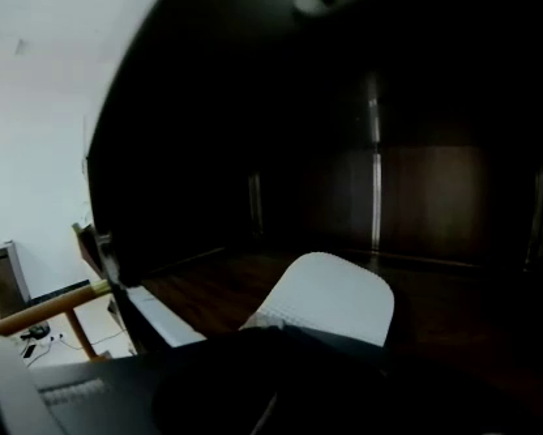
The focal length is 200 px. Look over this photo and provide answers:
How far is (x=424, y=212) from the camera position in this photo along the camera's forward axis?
0.331 m

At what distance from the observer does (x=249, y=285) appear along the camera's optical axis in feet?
0.941

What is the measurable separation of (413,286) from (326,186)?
304mm

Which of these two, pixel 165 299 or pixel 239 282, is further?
pixel 239 282

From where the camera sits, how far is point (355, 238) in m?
0.435

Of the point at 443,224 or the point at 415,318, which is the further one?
the point at 443,224

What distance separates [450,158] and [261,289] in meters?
0.414

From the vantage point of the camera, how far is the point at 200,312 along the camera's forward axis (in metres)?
0.201

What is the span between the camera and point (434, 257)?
12.79 inches

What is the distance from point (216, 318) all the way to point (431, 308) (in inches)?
9.89

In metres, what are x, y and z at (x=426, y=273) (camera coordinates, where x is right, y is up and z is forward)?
(0.266, -0.095, 0.276)

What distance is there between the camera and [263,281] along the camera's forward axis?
302 millimetres

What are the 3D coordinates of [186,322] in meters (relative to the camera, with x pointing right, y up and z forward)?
(-0.091, -0.108, 0.184)

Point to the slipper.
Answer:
(326, 290)

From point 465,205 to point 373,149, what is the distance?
0.710 feet

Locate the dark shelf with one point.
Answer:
(478, 323)

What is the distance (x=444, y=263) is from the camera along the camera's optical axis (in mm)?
310

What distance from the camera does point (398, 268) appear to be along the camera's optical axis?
0.313 metres

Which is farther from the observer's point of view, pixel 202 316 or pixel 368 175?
pixel 368 175
